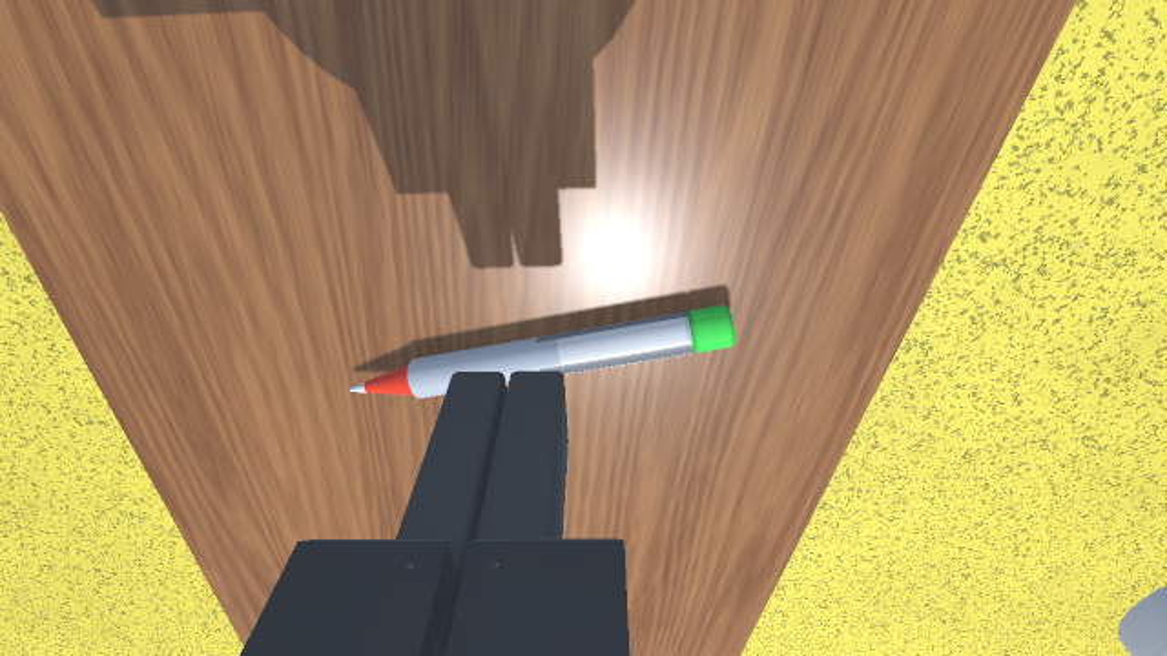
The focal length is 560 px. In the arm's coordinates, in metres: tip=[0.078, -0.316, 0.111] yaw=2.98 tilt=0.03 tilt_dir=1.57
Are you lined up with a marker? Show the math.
Marker: at (568, 352)
Going straight down, the gripper lands at: (530, 303)
Gap right in the picture ≈ 0.011 m
Gap up in the picture ≈ -0.009 m
Picture right, in the arm's axes = (cos(yaw), sin(yaw)) = (cos(2.98), sin(2.98)) = (-0.987, 0.161)
Picture up, in the arm's axes = (-sin(yaw), cos(yaw)) = (-0.161, -0.987)
Move = gap right × picture right + gap up × picture up = 0.011 × (-0.987, 0.161) + (-0.009) × (-0.161, -0.987) = (-0.009, 0.011) m
Goal = tip + move = (0.078, -0.316) + (-0.009, 0.011) = (0.069, -0.305) m
Length of the move = √((-0.009)² + 0.011²) = 0.014 m
Lined up (within 0.02 m)? 0.014 < 0.02, so yes
